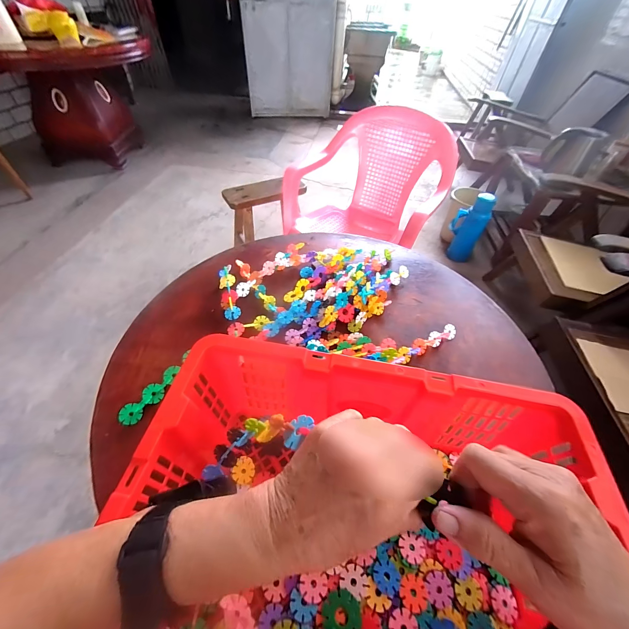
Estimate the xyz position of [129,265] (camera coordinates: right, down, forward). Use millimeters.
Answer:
(-914, -240, 1415)

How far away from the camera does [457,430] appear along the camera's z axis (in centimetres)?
40.8

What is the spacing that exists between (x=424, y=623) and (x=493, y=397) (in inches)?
10.20

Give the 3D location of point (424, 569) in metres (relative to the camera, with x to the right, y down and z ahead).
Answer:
(0.131, 0.303, 0.339)

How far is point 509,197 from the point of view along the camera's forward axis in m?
1.883

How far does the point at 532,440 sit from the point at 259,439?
0.362m

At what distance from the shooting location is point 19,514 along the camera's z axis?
0.822 meters

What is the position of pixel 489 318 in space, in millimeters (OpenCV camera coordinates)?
(387, 8, 633)

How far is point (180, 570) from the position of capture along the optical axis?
169 millimetres

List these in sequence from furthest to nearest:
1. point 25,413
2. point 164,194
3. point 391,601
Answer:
point 164,194, point 25,413, point 391,601

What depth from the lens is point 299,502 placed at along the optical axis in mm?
180

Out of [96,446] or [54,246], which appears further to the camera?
[54,246]

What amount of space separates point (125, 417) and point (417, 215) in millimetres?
853

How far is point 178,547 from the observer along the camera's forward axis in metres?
0.176

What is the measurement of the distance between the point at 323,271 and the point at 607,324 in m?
0.949

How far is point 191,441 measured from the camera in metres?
0.339

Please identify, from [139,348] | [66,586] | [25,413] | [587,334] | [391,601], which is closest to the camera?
[66,586]

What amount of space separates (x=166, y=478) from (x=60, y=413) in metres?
0.959

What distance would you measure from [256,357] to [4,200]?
2.244 meters

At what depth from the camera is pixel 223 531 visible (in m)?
0.180

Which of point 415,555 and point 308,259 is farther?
point 308,259

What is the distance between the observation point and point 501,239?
145.4 cm

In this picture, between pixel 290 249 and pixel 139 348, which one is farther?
pixel 290 249
